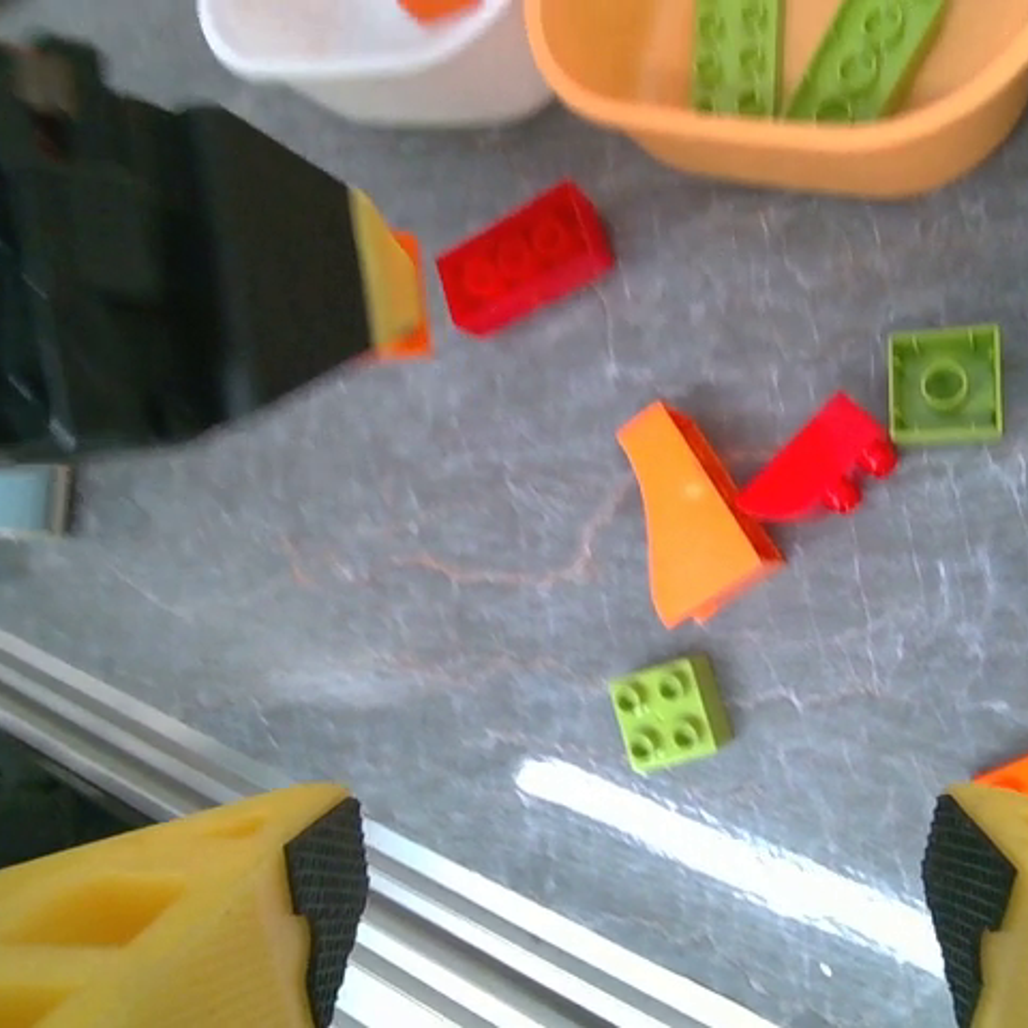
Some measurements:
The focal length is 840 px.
To reach the orange tub at (804, 131), which way would the white tub at (375, 76) need to slide across the image, right or left? Right.
Answer right or left: where is the orange wedge relative to the red brick at (527, 258) in the photo? Right.
The location of the white tub at (375, 76): how do I move the green four-stud brick at (667, 716) there, using the camera's left/right, up/down and forward/back? Roughly is fine. Left 0.10 m, up 0.22 m, forward 0.02 m.
In the frame, which way do you look from the orange tub at (804, 131) to find the green four-stud brick at (667, 716): down or up? Down.
